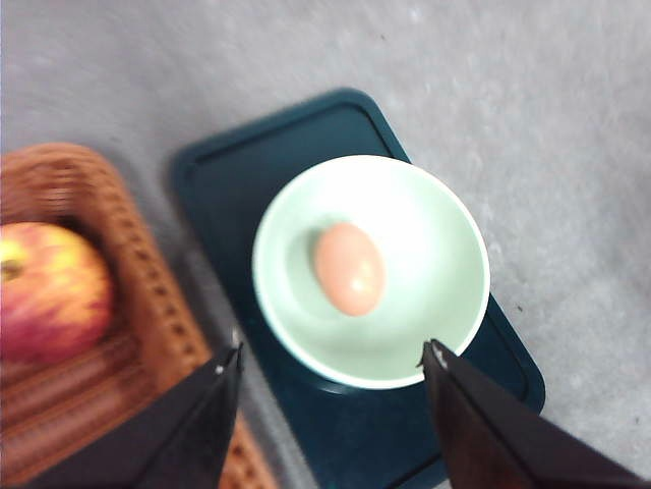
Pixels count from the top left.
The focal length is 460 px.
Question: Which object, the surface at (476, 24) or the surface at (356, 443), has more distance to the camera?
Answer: surface at (476, 24)

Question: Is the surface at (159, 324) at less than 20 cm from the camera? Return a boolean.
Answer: False

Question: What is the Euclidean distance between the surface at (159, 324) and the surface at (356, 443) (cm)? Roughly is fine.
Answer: 14

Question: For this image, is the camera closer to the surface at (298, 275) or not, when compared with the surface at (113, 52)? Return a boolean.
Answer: True

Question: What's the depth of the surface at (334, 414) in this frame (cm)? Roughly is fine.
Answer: 30

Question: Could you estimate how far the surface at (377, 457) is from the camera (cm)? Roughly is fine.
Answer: 29

